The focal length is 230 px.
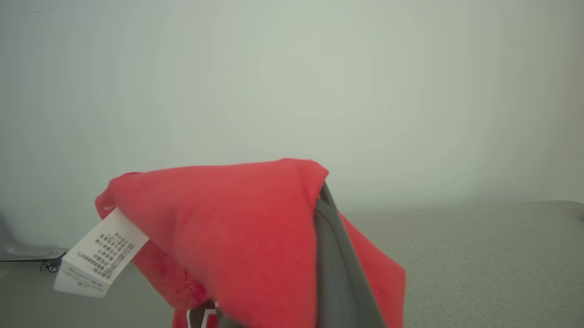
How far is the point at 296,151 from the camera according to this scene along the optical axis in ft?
2.435

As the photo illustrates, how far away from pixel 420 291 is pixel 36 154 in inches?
43.74

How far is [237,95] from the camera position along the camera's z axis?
0.662m

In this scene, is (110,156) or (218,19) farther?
(110,156)

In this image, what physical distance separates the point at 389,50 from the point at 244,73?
16.01 inches

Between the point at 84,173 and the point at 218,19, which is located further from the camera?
the point at 84,173

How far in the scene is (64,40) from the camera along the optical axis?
1.896 ft

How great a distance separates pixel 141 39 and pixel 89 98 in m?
0.240

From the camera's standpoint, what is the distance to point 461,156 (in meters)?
0.766

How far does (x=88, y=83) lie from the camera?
2.063 ft

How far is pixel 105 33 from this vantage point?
1.894 ft

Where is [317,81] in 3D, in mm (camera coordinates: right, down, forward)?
(73, -288, 654)

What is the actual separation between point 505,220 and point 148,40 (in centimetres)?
103.1

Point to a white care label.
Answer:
[98,253]

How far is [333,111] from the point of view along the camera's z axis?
692 millimetres

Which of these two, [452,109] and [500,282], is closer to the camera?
[500,282]

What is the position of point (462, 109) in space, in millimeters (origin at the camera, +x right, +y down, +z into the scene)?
(534, -226, 701)

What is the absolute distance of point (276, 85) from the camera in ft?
2.150
